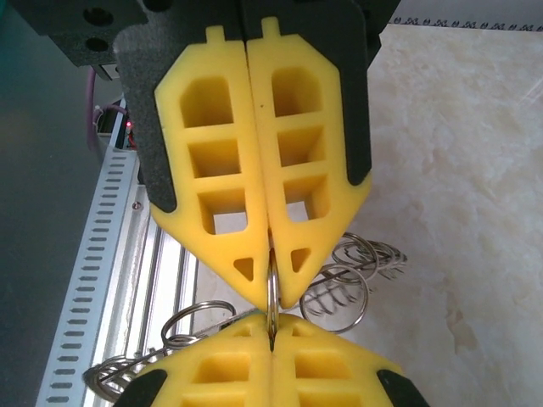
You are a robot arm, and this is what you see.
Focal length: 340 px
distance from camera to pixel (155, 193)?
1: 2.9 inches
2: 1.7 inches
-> 1
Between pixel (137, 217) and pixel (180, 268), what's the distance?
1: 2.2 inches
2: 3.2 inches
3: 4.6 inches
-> 2
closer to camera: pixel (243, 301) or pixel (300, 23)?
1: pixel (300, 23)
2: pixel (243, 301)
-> 1
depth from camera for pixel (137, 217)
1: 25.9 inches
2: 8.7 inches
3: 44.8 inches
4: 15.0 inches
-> 4
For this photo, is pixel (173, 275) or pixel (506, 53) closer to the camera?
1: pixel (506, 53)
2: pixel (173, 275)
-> 2
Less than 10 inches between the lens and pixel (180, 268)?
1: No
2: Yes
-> 1
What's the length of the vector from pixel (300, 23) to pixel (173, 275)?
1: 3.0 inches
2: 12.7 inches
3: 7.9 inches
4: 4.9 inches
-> 2
